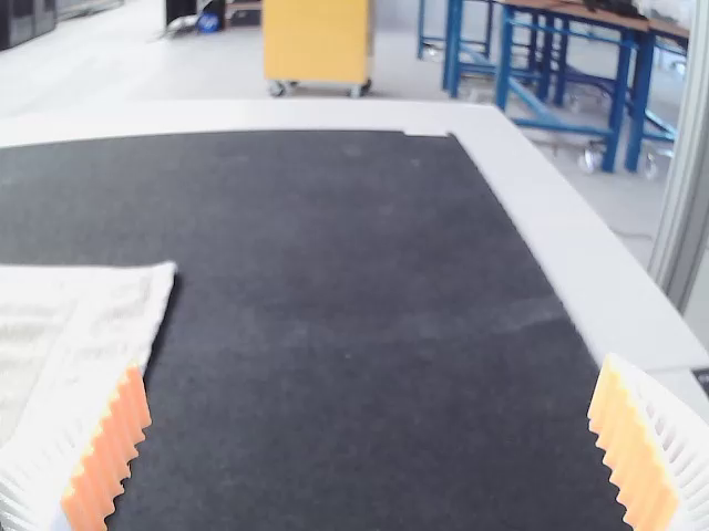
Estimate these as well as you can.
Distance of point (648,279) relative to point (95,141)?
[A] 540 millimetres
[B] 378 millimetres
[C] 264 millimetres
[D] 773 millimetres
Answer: [D] 773 millimetres
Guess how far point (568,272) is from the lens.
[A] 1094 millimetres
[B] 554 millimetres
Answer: [B] 554 millimetres
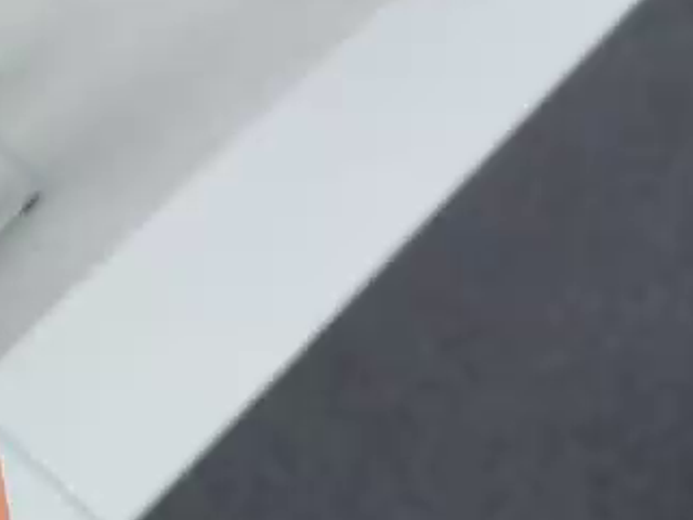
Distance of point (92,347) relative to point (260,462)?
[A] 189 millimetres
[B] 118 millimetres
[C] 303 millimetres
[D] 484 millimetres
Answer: [A] 189 millimetres
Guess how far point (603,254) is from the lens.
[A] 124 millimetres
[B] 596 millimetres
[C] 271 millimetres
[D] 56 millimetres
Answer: [B] 596 millimetres
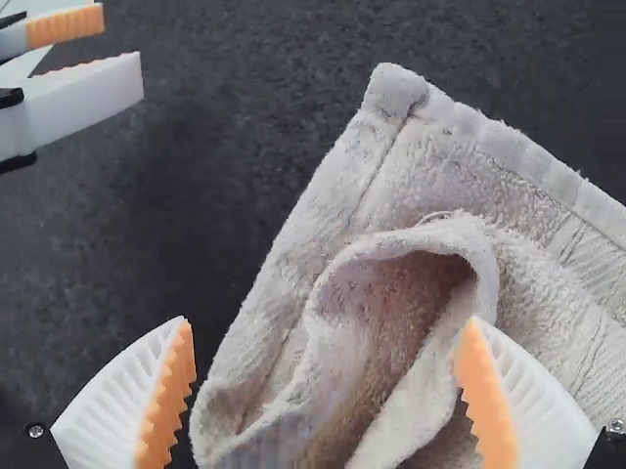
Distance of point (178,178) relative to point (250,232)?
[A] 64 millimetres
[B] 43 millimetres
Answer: [B] 43 millimetres
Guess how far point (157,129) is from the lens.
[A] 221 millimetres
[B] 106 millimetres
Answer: [A] 221 millimetres
